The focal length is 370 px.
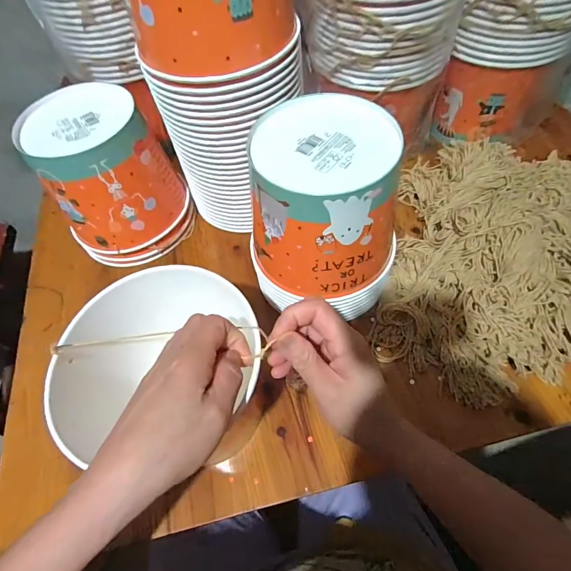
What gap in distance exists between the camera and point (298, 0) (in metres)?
0.42

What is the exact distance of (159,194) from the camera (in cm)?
45.6

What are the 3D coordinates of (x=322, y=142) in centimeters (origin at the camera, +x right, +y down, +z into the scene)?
(3.3, -12.5, 32.4)

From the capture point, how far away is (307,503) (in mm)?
526

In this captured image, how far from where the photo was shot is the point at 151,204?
0.45 m

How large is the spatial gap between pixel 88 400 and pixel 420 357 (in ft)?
1.04

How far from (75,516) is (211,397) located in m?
0.09

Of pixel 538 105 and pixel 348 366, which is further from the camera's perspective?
pixel 538 105

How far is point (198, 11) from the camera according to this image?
0.30 meters

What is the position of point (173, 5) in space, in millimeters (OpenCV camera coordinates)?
(-88, -219, 294)

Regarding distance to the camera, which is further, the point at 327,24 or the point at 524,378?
the point at 327,24

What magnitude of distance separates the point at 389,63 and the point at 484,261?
0.24 metres

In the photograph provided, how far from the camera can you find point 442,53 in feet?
1.39

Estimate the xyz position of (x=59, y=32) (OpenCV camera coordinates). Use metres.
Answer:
(-0.264, -0.296, 0.441)

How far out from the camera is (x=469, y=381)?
1.186ft

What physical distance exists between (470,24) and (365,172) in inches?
11.70

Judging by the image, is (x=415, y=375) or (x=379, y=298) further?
(x=379, y=298)

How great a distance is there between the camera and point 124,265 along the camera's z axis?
49.7 centimetres

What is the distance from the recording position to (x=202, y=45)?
0.32 meters

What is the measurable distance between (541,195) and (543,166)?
7.7 centimetres

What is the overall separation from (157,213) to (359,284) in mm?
267

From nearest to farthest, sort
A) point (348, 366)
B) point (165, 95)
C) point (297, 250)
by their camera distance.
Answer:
point (348, 366), point (297, 250), point (165, 95)

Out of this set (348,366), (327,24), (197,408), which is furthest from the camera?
(327,24)
